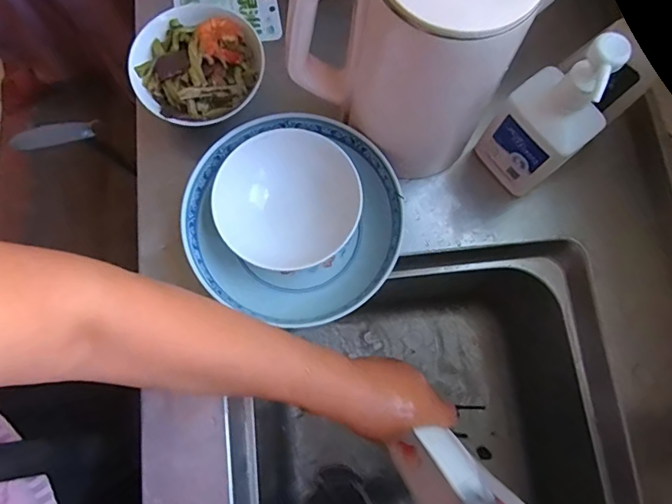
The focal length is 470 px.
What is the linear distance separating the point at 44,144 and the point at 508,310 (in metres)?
0.700

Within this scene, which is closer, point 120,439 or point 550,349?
point 120,439

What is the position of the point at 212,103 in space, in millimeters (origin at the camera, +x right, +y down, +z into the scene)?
(-138, -166, 528)

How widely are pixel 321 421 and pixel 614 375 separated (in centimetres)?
38.8

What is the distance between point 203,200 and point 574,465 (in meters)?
0.624

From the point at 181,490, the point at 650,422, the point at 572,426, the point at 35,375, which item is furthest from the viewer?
the point at 572,426

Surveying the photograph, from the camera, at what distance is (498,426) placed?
2.326ft

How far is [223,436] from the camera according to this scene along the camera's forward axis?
1.623 ft

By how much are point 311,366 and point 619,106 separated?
0.403 metres

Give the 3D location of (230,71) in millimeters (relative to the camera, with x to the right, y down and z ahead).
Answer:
(-118, -200, 525)

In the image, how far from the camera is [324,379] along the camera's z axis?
38.2 cm

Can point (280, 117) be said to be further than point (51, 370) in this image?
Yes

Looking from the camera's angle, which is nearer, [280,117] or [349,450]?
[280,117]

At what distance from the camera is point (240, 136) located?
1.674ft

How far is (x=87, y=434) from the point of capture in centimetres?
50.8

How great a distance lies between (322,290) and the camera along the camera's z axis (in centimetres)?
51.3

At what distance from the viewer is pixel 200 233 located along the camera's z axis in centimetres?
49.8

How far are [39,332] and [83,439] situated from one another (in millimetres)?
326

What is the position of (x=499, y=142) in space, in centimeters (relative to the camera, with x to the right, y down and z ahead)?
(17.4, -11.6, 50.3)

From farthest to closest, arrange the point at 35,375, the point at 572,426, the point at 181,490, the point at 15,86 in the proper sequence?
the point at 15,86 > the point at 572,426 > the point at 181,490 > the point at 35,375

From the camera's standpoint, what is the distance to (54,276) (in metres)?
0.258

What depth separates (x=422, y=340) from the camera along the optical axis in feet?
2.388

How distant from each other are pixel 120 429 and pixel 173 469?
0.086m
